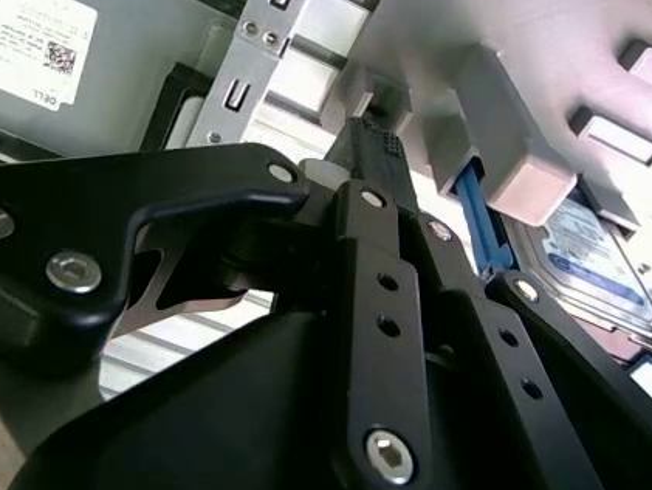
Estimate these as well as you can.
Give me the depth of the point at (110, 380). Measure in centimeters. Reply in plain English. From the viewpoint of this photo, the point at (110, 380) is 53.6 cm away.
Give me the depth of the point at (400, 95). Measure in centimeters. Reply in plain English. From the viewpoint of this photo, the point at (400, 95) is 35.0 cm away.
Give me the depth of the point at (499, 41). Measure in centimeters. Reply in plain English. From the viewpoint of this photo, the point at (499, 41) is 34.8 cm away.
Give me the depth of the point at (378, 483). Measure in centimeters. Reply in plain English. From the viewpoint of this photo, the point at (378, 483) is 6.3 cm away.
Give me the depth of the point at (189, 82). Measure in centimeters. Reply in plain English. From the viewpoint of this photo, the point at (189, 82) is 20.0 cm away.
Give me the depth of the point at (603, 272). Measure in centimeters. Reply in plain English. From the viewpoint of this photo, the point at (603, 272) is 31.4 cm away.
